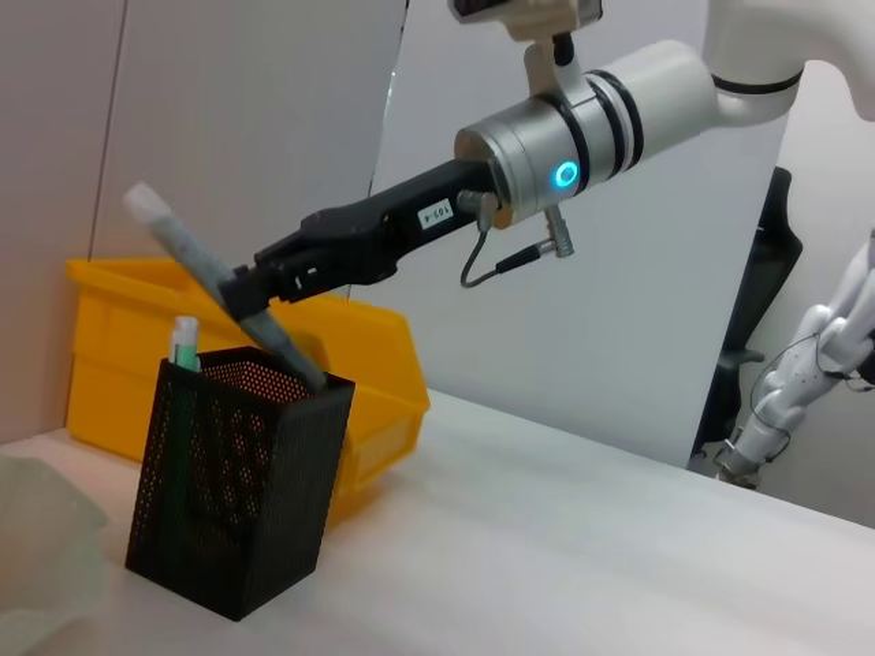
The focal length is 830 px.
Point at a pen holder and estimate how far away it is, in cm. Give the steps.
Location: (241, 458)
Edge pixels: (144, 463), (328, 501)
Span in pixels = √((328 - 144)² + (501 - 463)²) = 188 px
True span ≈ 9.5 cm
Depth = focal length × true span / span in pixels = 830 × 9.5 / 188 = 41.9 cm
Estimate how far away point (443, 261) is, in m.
0.913
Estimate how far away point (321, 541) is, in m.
0.496
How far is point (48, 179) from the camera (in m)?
0.510
